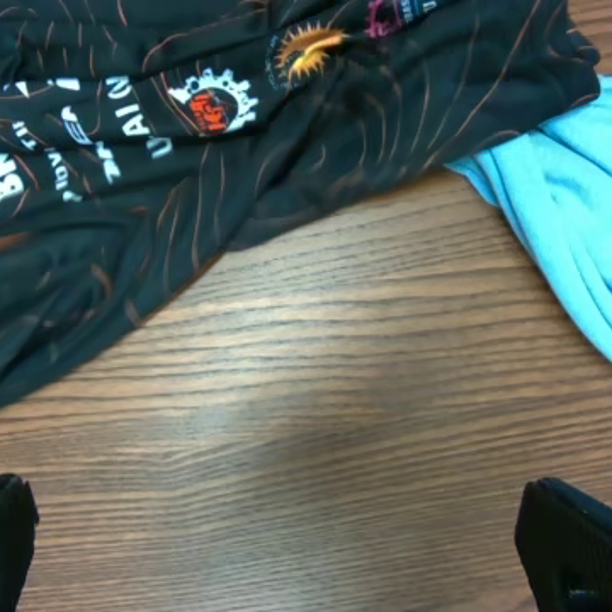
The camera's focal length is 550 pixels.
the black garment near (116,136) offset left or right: Left: 0.084 meters.
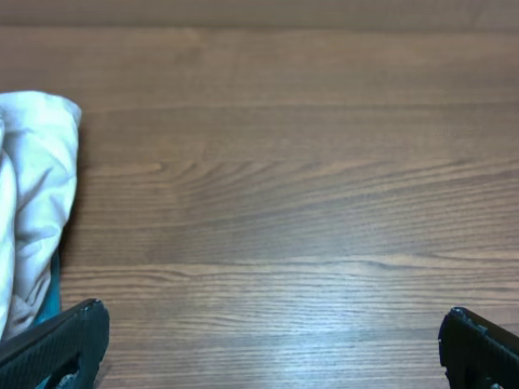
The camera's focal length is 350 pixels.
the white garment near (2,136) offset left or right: Left: 0.233 meters.
